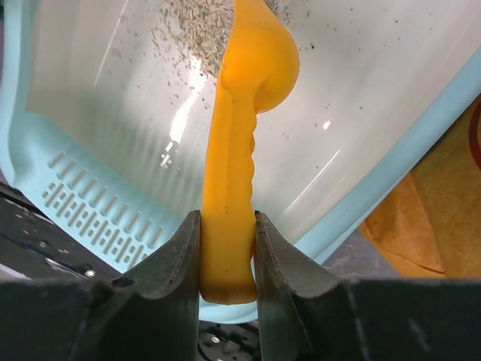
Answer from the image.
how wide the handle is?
20 millimeters

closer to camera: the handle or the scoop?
the handle

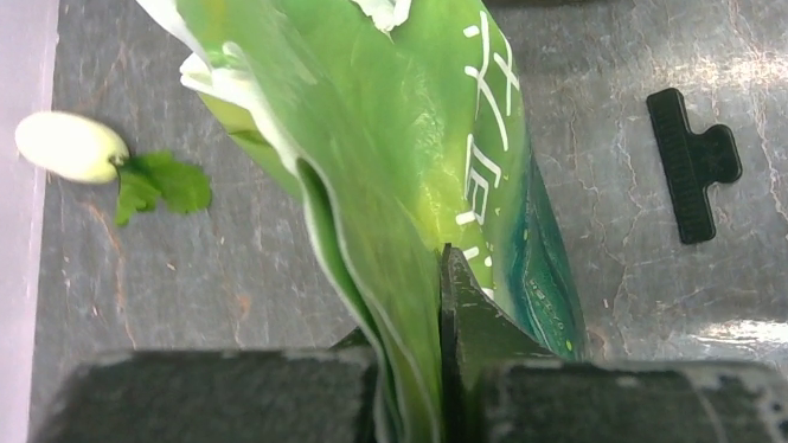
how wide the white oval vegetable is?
58 millimeters

